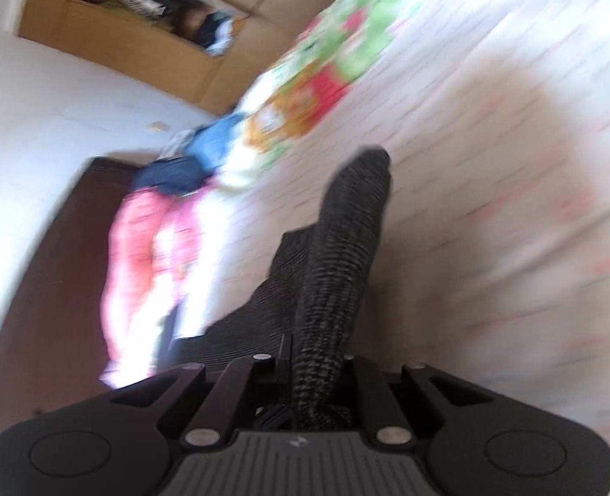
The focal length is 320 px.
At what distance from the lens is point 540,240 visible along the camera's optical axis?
0.143 m

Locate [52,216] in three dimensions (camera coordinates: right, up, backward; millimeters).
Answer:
(-1055, 145, -1055)

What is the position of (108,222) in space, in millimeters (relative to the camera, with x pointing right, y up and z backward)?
(-831, 116, -1191)

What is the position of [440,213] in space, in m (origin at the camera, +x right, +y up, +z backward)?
(0.093, 0.024, -0.209)

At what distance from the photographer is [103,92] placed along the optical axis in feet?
5.618

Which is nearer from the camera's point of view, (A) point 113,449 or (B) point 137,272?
(A) point 113,449

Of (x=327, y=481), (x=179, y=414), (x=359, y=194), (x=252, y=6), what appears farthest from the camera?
(x=252, y=6)

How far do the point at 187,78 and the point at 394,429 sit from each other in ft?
8.222

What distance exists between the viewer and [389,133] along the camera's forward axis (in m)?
0.300

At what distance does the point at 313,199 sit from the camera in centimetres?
36.9

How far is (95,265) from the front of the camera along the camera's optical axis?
105.5 centimetres

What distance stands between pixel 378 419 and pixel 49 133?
6.487 ft

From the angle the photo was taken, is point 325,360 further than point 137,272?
No

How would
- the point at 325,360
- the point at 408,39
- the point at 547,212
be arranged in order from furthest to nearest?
the point at 408,39, the point at 547,212, the point at 325,360

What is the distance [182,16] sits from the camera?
179.7 cm

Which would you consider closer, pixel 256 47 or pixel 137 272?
pixel 137 272

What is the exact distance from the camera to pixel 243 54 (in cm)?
192.8

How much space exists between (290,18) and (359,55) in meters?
1.759

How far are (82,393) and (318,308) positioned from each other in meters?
1.060

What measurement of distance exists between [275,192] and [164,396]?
42.9 centimetres

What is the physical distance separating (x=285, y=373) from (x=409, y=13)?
493mm

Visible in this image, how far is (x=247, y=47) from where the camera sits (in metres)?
1.885

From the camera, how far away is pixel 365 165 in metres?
0.128
